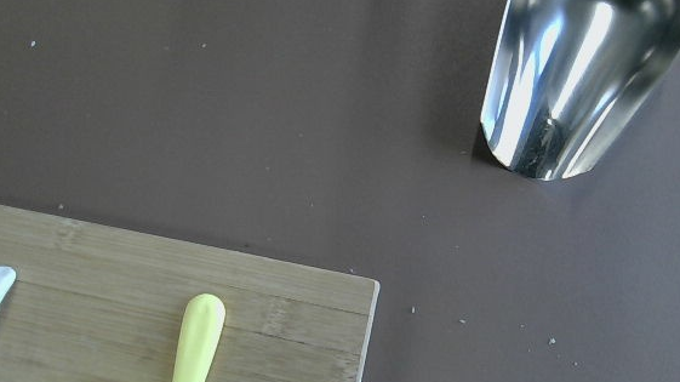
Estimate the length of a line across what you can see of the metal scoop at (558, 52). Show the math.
True size ≈ 9.2 cm
Opposite edges: (499, 39), (662, 76)
Size in pixels = √((662 − 499)² + (76 − 39)²) = 167 px
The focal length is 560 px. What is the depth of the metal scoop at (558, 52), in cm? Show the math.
Distance = focal length × true size ÷ size in pixels = 560 × 9.2 ÷ 167 = 30.9 cm
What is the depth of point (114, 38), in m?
0.357
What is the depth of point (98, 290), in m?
0.325
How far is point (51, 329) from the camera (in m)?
0.324
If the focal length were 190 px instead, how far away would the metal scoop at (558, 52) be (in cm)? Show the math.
Distance = focal length × true size ÷ size in pixels = 190 × 9.2 ÷ 167 = 10.5 cm
